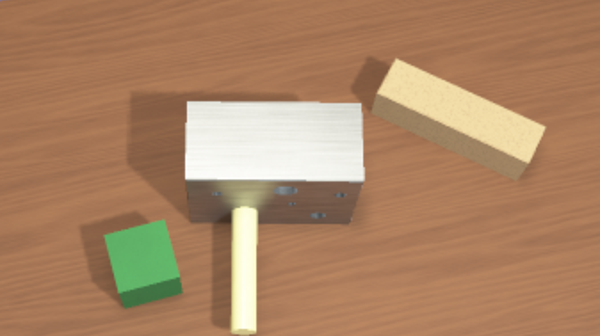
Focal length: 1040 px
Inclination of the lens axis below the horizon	68 degrees
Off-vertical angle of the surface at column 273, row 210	0 degrees
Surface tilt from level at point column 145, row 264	0 degrees
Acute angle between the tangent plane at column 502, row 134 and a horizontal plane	0 degrees
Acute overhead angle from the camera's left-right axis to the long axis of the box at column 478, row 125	27 degrees
